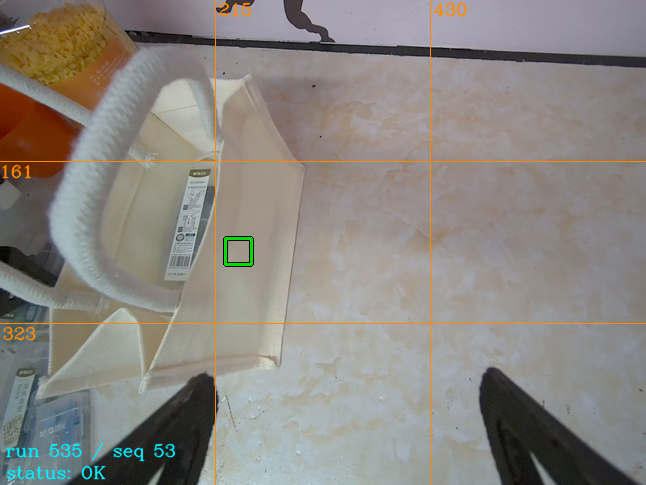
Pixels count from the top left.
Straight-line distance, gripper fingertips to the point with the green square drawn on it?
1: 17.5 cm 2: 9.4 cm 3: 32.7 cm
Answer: 1
